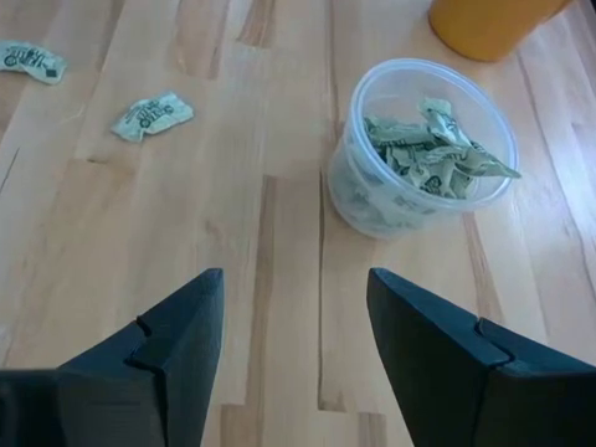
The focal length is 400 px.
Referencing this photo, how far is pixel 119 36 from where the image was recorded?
1.016ft

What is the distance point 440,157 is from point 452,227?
12.4 cm

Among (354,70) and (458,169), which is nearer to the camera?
(458,169)

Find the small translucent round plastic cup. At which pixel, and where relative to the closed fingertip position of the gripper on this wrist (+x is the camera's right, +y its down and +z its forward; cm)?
(376, 198), offset (4.4, -3.3, 13.5)

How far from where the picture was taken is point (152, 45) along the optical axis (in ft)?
1.035

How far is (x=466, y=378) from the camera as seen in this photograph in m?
0.067

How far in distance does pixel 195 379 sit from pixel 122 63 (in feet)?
0.965

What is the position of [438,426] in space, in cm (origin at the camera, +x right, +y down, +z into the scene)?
(2.6, 3.7, 7.6)

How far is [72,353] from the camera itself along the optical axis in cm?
21.4

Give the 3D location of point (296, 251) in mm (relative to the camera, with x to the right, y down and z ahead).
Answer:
(-2, 19, 278)

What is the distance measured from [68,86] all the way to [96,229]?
11.5 centimetres

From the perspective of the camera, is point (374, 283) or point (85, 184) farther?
point (85, 184)

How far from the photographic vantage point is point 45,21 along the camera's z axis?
296mm

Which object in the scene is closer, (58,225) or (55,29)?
(58,225)

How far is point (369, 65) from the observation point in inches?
14.80

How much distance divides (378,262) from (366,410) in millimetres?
97

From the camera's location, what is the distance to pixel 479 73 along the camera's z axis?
41.4cm

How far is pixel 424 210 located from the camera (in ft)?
0.742
